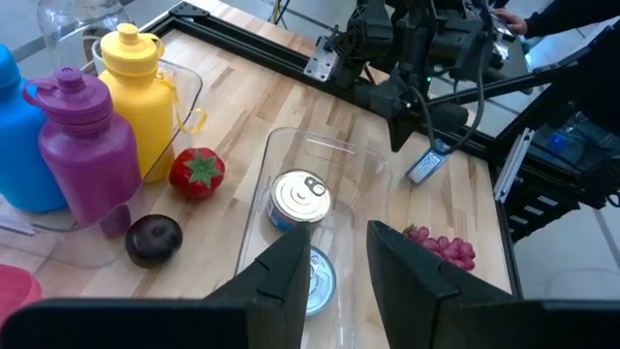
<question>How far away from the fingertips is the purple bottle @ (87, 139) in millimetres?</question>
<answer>Roughly 254 mm</answer>
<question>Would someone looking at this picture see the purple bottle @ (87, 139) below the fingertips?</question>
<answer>No</answer>
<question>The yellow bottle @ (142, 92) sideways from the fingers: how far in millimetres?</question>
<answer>Left by 183 mm</answer>
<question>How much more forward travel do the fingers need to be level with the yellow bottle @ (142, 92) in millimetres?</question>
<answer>Roughly 229 mm</answer>
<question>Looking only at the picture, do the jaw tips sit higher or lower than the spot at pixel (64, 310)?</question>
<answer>Higher</answer>
